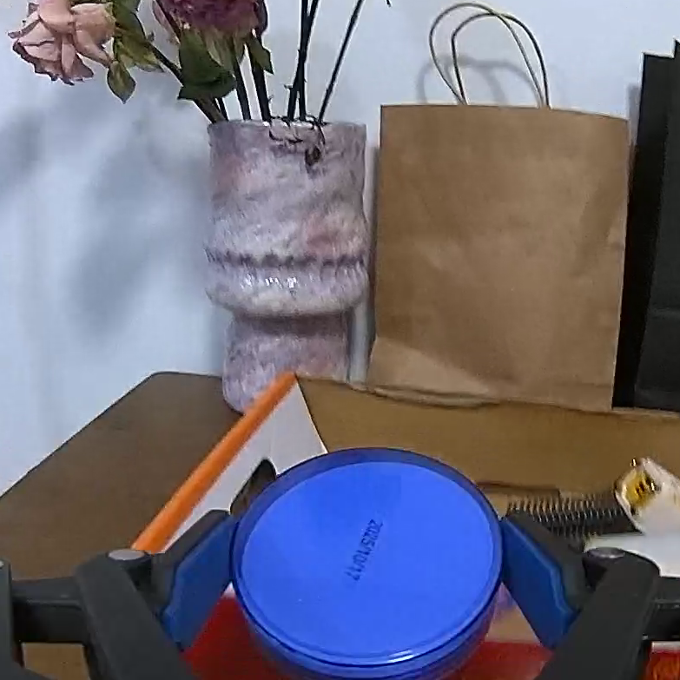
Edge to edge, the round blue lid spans 6.0 cm.
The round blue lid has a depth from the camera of 14.1 cm.
